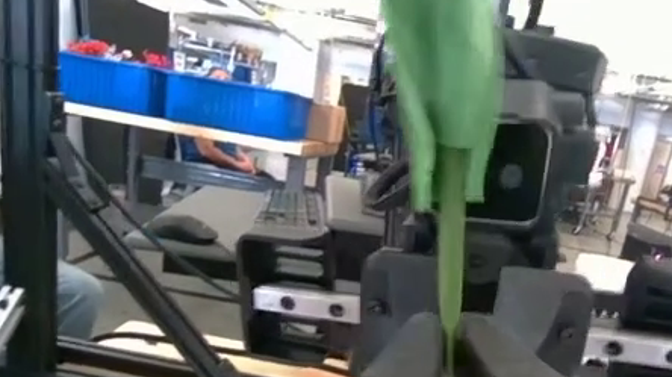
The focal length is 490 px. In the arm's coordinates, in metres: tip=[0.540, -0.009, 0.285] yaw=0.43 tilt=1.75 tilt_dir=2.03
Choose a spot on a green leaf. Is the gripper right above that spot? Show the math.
Green leaf: at (441, 84)
Where the gripper would land: (451, 335)
Offset right in the image ≈ -0.012 m
Offset up in the image ≈ -0.008 m, after correcting for the viewing angle (in raw pixels, the point is above the landing spot)
Image right, in the arm's axes = (cos(yaw), sin(yaw)) = (cos(0.43), sin(0.43)) = (0.909, 0.417)
Image up, in the arm's axes = (-sin(yaw), cos(yaw)) = (-0.417, 0.909)
Move = offset right * image right + offset up * image up = -0.012 * (0.909, 0.417) + (-0.008) * (-0.417, 0.909) = (-0.008, -0.012) m
Target = tip + move = (0.540, -0.009) + (-0.008, -0.012) = (0.532, -0.021) m
Distance to move = sqrt((-0.008)^2 + (-0.012)^2) = 0.014 m
Lined up (within 0.02 m)? 0.014 < 0.02, so yes
